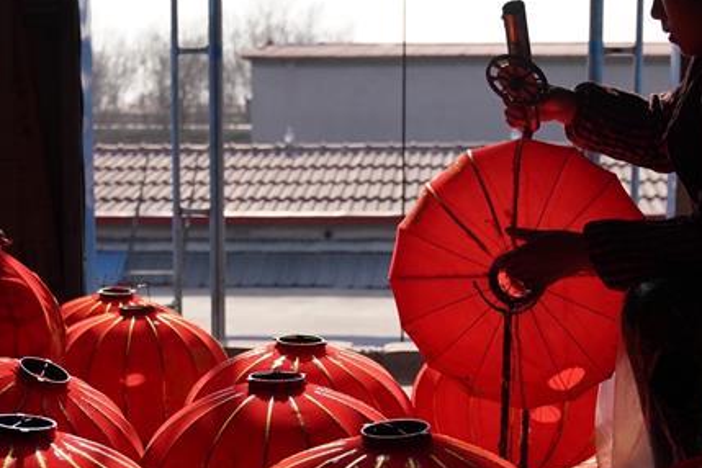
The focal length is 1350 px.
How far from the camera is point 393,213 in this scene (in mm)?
13384

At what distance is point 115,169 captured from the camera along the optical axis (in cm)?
1588

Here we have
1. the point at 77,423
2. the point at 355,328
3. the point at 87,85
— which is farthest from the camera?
the point at 355,328

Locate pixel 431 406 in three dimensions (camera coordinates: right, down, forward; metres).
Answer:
(0.22, 0.46, 3.60)

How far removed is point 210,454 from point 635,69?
3681 millimetres

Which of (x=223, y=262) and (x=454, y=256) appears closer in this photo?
(x=454, y=256)

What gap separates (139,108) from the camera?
2111 centimetres

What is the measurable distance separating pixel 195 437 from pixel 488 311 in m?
0.82

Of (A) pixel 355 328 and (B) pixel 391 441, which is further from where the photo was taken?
(A) pixel 355 328

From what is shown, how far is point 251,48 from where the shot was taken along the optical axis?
22205 mm

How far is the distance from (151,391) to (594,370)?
1.14 meters

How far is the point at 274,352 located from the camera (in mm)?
3310

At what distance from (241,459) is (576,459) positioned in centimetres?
128

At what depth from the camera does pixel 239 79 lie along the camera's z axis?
24786 millimetres

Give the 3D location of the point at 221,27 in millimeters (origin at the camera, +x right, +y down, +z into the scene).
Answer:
(-576, -922, 6071)

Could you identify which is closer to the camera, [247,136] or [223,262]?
[223,262]

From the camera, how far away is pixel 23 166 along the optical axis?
5.83 m

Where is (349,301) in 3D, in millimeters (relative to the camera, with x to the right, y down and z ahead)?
(-14, 615, 12144)

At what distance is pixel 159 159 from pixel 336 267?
347cm

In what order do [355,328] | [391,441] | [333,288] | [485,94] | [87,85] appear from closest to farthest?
[391,441] < [87,85] < [355,328] < [333,288] < [485,94]

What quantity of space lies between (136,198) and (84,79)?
27.1 feet

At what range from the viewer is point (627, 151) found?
10.7 ft

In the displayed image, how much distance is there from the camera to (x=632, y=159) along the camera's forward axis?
3.29m
